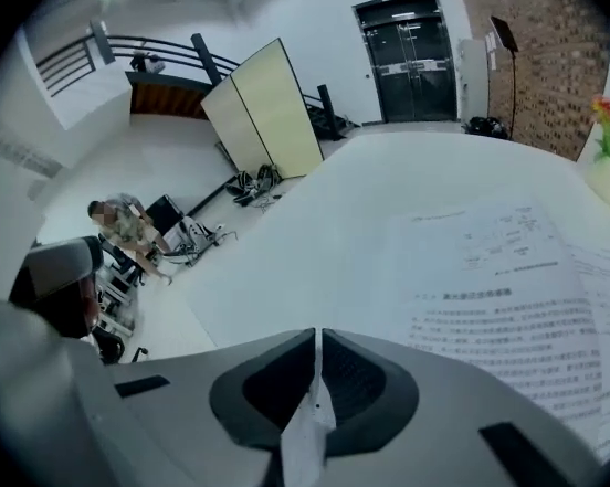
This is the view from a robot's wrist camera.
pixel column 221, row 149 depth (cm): 376.7
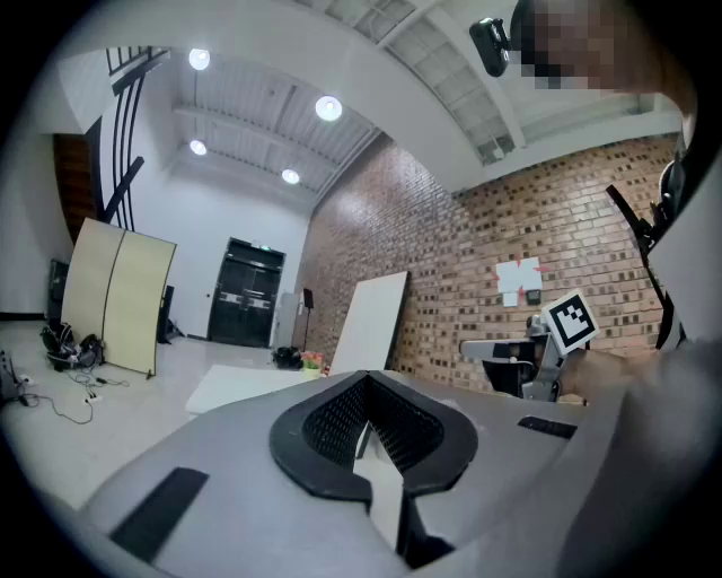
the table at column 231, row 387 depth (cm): 66.9
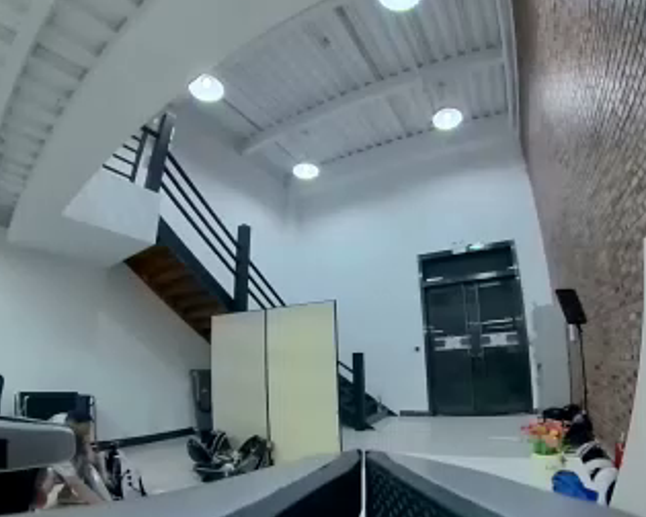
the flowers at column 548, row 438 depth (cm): 72.6
